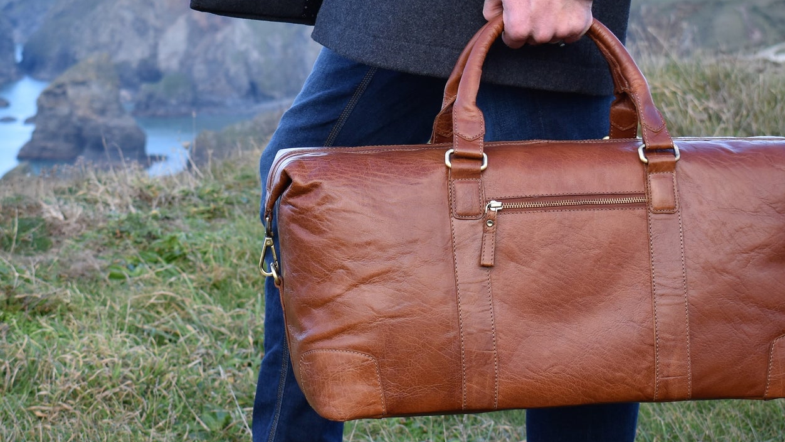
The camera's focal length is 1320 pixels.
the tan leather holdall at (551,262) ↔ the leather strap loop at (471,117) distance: 0.16 m
